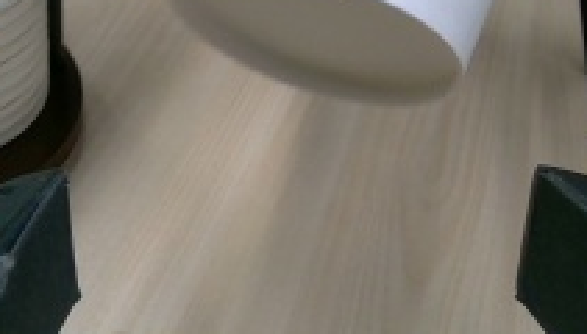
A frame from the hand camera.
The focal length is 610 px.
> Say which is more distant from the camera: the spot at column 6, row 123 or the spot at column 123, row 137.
spot at column 123, row 137
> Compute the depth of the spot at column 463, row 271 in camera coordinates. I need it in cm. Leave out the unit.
22.1
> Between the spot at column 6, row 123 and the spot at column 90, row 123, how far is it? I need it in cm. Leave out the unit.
3.9
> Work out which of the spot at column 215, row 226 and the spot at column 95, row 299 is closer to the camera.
spot at column 95, row 299
